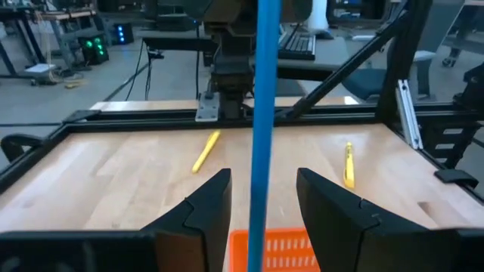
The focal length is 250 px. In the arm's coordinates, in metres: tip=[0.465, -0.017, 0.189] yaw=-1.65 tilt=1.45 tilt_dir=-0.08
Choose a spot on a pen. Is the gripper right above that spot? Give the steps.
Pen: pixel (206, 152)
Where the gripper would land: (266, 180)
Error right in the picture ≈ -0.085 m
Error up in the picture ≈ 0.313 m
Picture right, in the arm's axes = (cos(yaw), sin(yaw)) = (cos(-1.65), sin(-1.65)) = (-0.079, -0.997)
Picture up, in the arm's axes = (-sin(yaw), cos(yaw)) = (0.997, -0.079)
Move = error right * picture right + error up * picture up = -0.085 * (-0.079, -0.997) + 0.313 * (0.997, -0.079) = (0.319, 0.060) m
Target = tip + move = (0.465, -0.017) + (0.319, 0.060) = (0.784, 0.043) m
Distance to move = sqrt(0.319^2 + 0.060^2) = 0.325 m
Lined up (within 0.02 m)? 0.325 >= 0.02, so no
